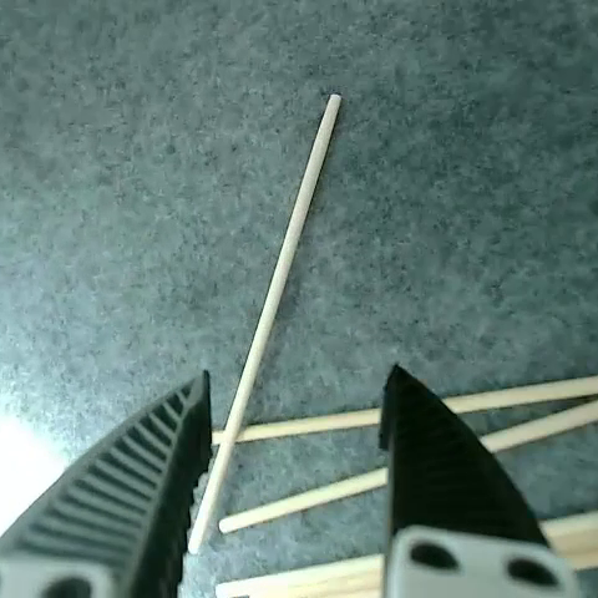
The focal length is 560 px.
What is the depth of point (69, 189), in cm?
27.0
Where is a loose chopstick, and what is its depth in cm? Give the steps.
Pixel: (268, 312)
Opposite edges: (192, 552), (337, 95)
Size in pixels = √((337 − 192)² + (552 − 95)²) = 479 px
Real size ≈ 20.1 cm
Distance from the camera = focal length × real size / size in pixels = 560 × 20.1 / 479 = 23.5 cm
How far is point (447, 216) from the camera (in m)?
0.212
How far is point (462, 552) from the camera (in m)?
0.076
